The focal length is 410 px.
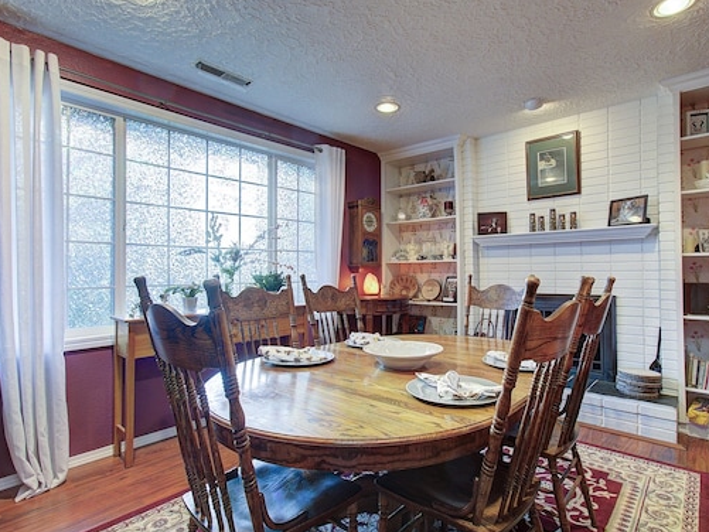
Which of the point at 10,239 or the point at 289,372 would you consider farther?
the point at 10,239

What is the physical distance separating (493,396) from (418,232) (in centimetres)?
352

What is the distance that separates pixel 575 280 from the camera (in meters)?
3.45

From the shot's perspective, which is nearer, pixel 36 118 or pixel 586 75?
pixel 36 118

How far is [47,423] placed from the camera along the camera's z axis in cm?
229

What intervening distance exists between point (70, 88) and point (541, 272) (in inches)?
146

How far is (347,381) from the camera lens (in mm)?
1513

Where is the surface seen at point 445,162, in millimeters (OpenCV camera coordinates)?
(1003, -1137, 4427)

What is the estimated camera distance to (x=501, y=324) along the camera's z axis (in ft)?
8.55

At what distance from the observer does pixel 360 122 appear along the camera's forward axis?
3659 mm

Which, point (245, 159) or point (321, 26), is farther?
point (245, 159)

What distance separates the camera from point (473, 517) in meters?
1.10

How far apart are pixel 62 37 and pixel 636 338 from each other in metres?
4.32

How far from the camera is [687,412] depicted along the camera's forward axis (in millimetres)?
2697

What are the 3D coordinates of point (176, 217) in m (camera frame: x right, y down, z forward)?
(-1.30, -0.36, 3.09)

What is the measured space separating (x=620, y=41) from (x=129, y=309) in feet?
11.4

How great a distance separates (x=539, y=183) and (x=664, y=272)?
1.24 m

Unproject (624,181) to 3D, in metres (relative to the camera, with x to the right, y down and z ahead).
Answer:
(2.17, -0.67, 3.16)

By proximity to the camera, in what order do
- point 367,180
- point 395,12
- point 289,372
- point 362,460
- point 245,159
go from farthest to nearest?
point 367,180, point 245,159, point 395,12, point 289,372, point 362,460

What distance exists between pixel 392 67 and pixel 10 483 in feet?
10.6

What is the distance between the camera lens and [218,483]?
1.03 meters

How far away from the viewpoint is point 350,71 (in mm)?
2717

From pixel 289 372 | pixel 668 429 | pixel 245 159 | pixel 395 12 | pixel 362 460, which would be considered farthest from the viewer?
pixel 245 159
